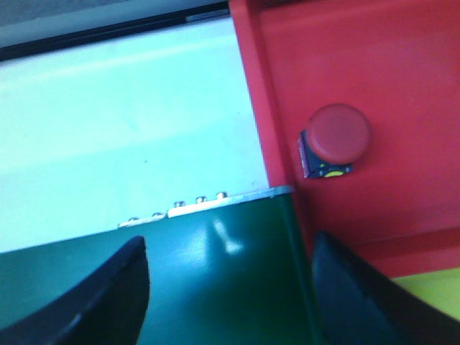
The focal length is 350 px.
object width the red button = 3.7 cm.
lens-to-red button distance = 21.3 cm.
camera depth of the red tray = 30.0 cm.
